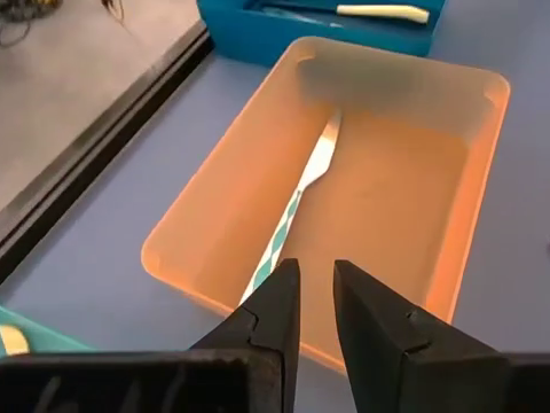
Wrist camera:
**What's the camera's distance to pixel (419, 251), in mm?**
281 mm

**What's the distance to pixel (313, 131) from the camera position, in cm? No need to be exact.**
36 cm

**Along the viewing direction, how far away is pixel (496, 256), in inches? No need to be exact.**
11 in

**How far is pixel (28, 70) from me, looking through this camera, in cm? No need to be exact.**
195 cm

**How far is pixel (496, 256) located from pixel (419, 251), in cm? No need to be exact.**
6 cm

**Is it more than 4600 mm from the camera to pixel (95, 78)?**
no

